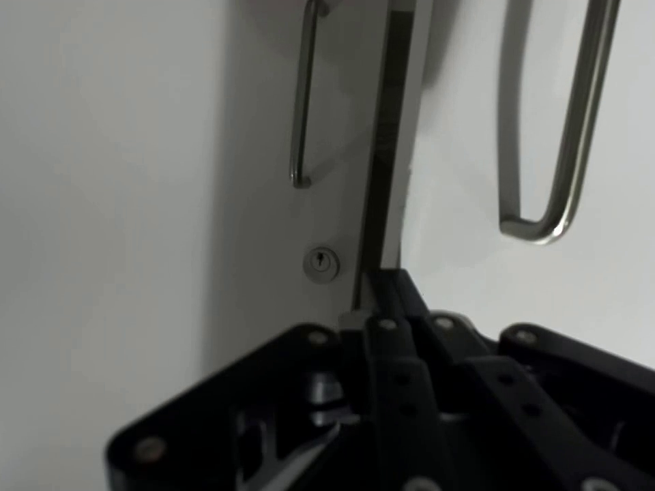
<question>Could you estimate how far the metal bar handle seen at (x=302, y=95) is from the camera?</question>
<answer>roughly 29.7 cm</answer>
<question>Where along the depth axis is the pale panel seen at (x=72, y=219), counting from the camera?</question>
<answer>roughly 34.9 cm</answer>
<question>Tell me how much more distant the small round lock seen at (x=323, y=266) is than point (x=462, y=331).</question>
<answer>roughly 19.7 cm</answer>
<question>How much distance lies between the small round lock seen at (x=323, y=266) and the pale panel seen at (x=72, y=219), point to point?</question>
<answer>roughly 18.5 cm</answer>
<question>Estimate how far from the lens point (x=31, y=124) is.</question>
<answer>roughly 33.9 cm</answer>
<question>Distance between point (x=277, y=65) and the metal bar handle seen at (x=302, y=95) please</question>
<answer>roughly 2.9 cm</answer>
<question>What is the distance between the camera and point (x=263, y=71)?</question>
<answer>roughly 30.9 cm</answer>
